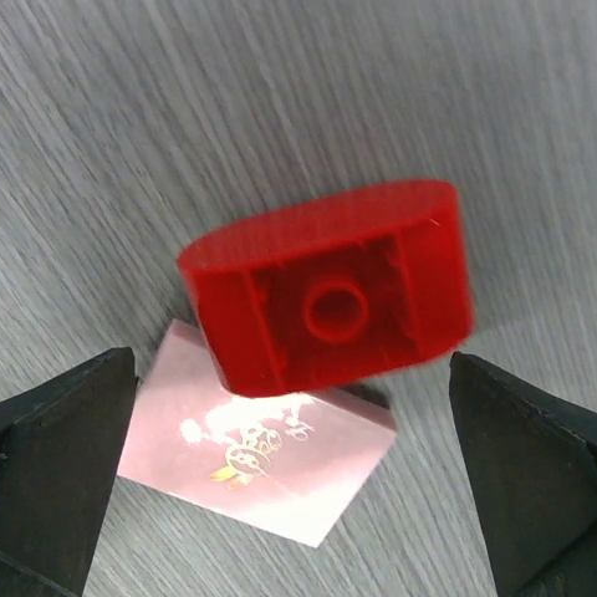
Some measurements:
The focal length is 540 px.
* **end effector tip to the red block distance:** 1.9 inches
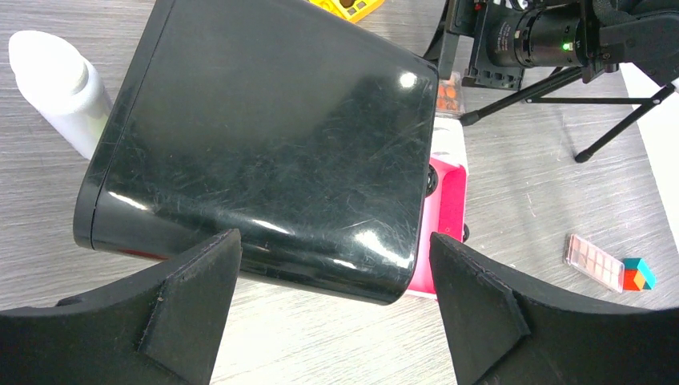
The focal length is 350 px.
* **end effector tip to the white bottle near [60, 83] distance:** 7.7 inches
